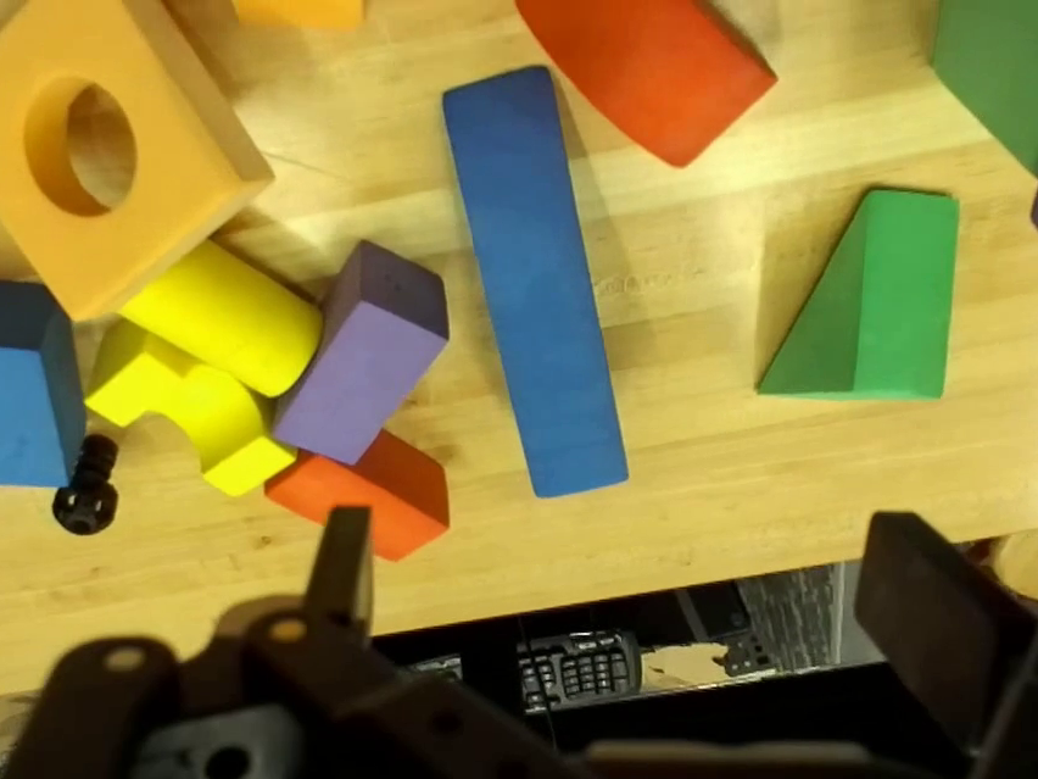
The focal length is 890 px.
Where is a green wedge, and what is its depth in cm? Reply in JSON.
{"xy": [892, 306], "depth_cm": 32.4}
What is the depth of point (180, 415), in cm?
35.4
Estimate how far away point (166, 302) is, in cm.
30.0
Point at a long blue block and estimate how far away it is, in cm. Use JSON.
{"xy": [540, 294], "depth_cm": 30.8}
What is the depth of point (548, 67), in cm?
28.4
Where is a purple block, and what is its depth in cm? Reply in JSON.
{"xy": [369, 352], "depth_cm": 32.0}
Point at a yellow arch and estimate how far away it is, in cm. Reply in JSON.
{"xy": [210, 415], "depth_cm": 35.2}
